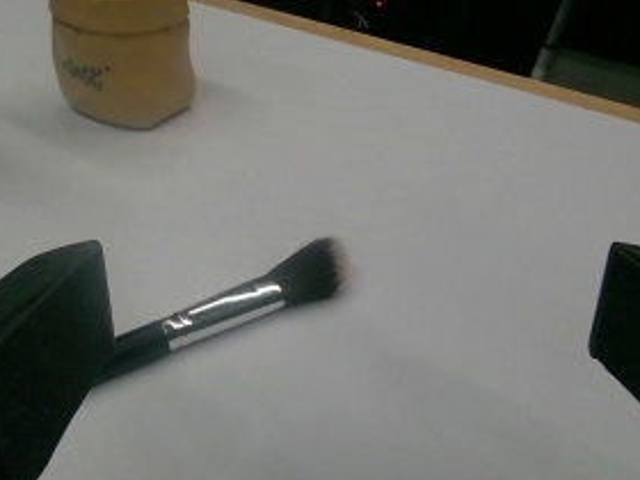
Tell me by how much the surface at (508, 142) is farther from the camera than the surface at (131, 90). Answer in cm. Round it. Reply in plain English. by 5 cm
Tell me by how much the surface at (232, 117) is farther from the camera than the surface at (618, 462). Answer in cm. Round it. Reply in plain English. by 16 cm
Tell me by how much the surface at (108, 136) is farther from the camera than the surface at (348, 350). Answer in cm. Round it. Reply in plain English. by 11 cm
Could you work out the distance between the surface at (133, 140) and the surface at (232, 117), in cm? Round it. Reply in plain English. Best guess: 6 cm.
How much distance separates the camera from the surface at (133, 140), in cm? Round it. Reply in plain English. The camera is 29 cm from the surface at (133, 140).
